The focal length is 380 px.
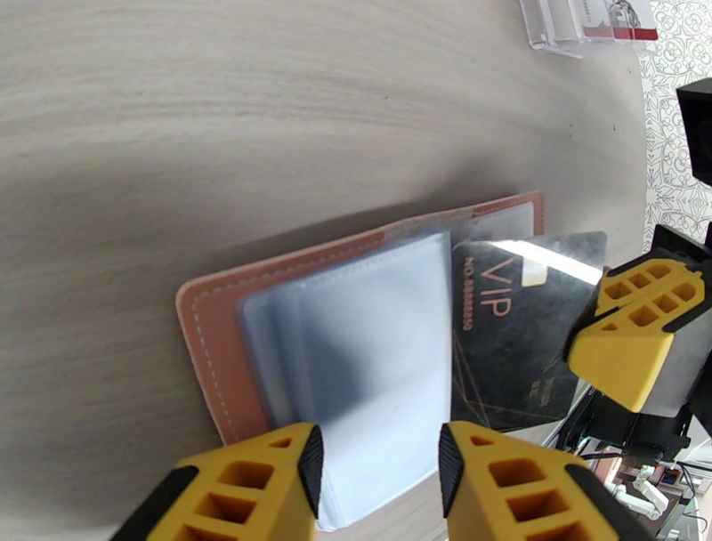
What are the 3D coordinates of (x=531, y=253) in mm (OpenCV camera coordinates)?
(51, -3, 107)

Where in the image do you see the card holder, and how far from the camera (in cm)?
(214, 330), 7.7 cm

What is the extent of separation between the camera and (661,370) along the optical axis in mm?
95

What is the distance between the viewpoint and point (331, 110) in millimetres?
93

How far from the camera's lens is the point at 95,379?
0.206 ft

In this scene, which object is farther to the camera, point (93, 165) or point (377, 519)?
point (377, 519)

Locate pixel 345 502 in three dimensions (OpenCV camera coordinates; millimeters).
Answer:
(-7, 80, 106)

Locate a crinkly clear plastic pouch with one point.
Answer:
(586, 17)

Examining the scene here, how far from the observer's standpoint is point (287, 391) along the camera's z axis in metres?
0.088

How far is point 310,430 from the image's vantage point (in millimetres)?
83

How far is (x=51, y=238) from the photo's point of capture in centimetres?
5.3

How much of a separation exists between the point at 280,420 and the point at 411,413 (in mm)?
46

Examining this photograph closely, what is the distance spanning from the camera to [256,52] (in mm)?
76

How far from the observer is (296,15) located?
80 mm

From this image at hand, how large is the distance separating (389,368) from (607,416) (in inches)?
15.33

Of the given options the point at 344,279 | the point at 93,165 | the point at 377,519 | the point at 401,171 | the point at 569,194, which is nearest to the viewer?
the point at 93,165

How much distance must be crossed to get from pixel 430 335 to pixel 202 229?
0.239 ft

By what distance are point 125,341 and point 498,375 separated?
115 millimetres

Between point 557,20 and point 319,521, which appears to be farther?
point 557,20

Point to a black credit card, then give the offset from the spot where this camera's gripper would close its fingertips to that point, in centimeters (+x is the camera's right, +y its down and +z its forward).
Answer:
(512, 330), offset (4.6, -2.6, 2.5)
